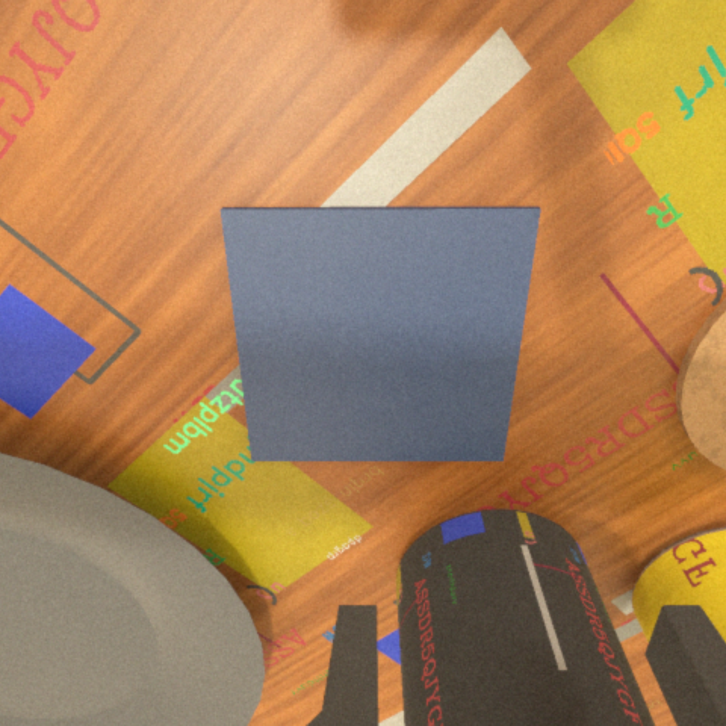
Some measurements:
Operator: From fingertips to the tile, what's the distance? Use a full sentence.
Robot: Distance from the claw tips to the tile is estimated at 9.0 cm.
Operator: What about point (593, 676), within 3 cm of the jaw tips? (Y/N)
Robot: N
Operator: Find: distance between gripper tips and point (339, 498). Tell me briefly.
Robot: The separation between the fingertips and point (339, 498) measures 9.7 cm.
Operator: Euclidean distance, fingertips → the plate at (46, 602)? Use a full sentence.
Robot: The Euclidean distance from the gripper fingertips to the plate is 20.0 cm.
